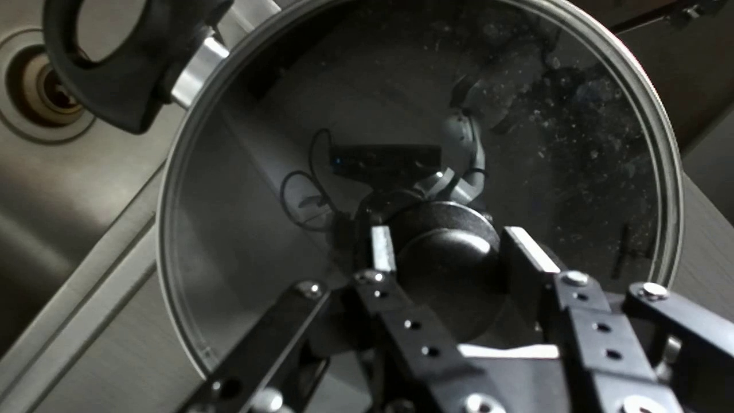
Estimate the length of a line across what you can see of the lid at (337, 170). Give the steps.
Physical size ≈ 23.2 cm
Opposite edges: (161, 204), (662, 109)
Size in the image = √((662 − 161)² + (204 − 109)²) = 510 px
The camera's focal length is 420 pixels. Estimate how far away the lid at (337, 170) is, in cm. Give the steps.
Distance from the camera = focal length × physical size ÷ size in the image = 420 × 23.2 ÷ 510 = 19.1 cm
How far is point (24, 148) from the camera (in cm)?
45.1
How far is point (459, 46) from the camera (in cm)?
20.1
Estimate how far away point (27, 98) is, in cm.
45.4
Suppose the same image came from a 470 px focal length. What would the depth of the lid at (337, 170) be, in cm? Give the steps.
Distance from the camera = focal length × physical size ÷ size in the image = 470 × 23.2 ÷ 510 = 21.4 cm
